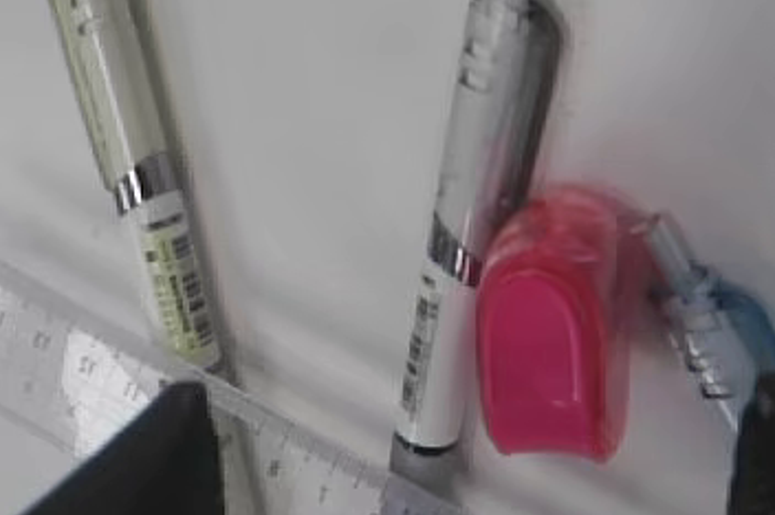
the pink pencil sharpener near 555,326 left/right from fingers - right by 0.5 inches
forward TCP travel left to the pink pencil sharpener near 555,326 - 1.1 inches
